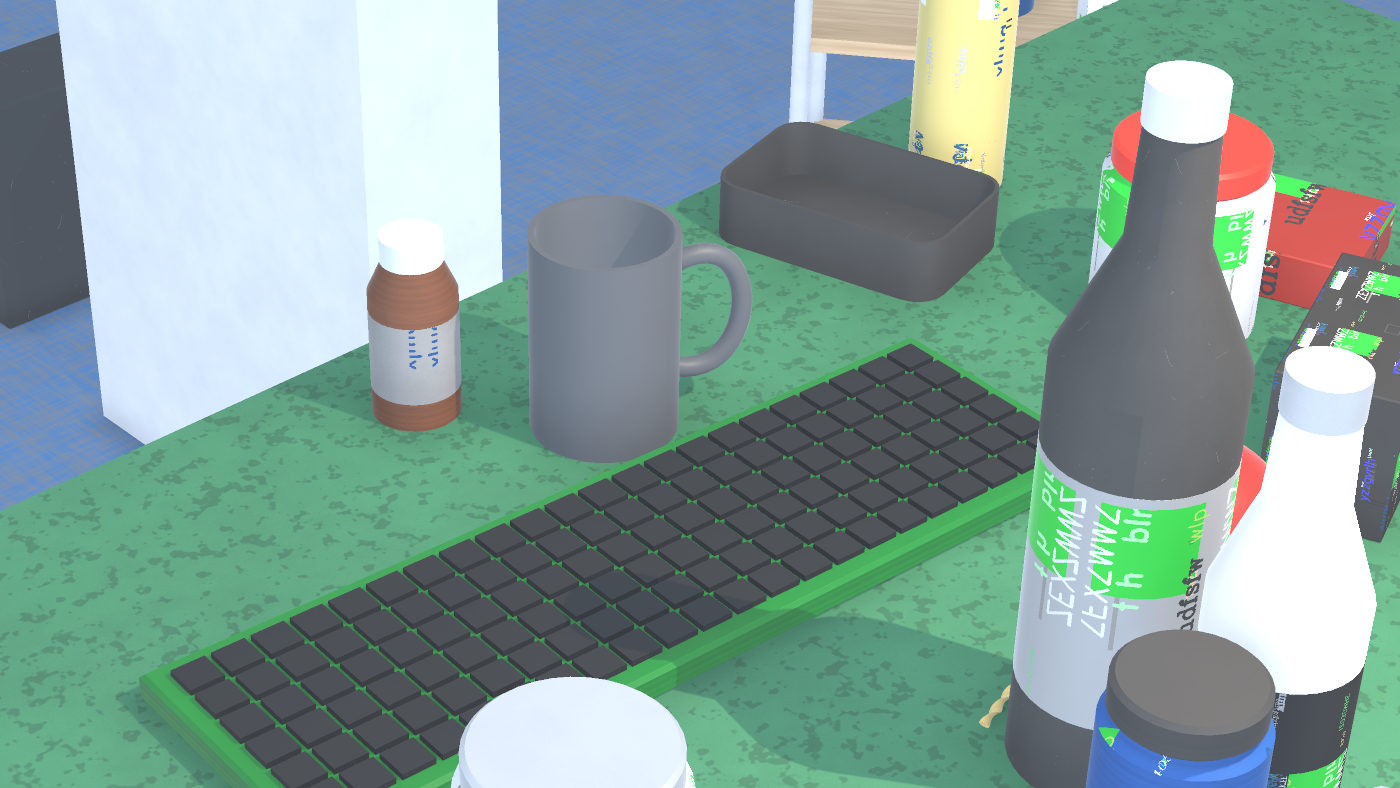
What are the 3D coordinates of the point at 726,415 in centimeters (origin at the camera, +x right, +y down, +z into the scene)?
(1.3, 1.0, 128.9)

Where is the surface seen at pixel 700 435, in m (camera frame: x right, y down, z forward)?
(0.000, 0.019, 1.249)

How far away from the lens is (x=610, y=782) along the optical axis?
0.905 metres

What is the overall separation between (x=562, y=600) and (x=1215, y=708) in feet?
1.094

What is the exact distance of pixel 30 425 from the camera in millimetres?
2722

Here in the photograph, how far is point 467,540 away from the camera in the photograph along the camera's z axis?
46.04 inches

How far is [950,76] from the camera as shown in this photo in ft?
4.688

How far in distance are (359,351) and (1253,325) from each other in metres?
0.451

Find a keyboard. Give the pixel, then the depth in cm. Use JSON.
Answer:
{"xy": [614, 577], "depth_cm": 114.9}

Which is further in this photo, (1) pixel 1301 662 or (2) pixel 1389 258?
(2) pixel 1389 258

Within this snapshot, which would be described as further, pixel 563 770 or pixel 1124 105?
pixel 1124 105

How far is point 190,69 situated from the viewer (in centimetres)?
235.6

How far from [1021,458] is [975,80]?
277mm

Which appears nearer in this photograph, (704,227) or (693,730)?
(693,730)

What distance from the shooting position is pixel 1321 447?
2.956 ft

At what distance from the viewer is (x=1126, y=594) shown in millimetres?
999

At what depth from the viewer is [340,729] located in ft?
3.484

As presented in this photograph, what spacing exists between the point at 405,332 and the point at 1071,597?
37.5 cm
